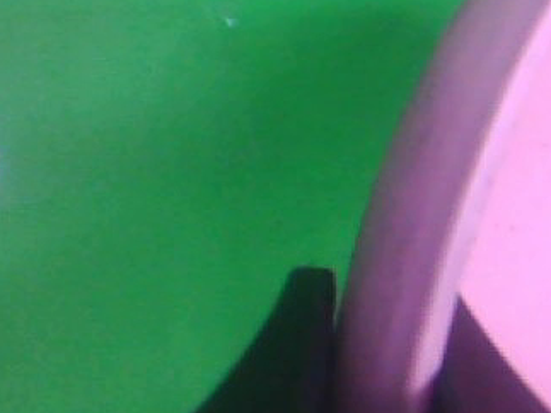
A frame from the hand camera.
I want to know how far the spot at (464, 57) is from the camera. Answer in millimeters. Approximately 100 mm.
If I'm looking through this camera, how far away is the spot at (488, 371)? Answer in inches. Approximately 3.6 in.
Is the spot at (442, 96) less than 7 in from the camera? Yes.
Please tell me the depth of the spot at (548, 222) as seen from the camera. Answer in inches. Approximately 5.6 in.
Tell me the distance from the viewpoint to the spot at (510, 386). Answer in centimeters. Approximately 8.9 cm.
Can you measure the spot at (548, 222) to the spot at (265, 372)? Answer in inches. Approximately 2.8 in.
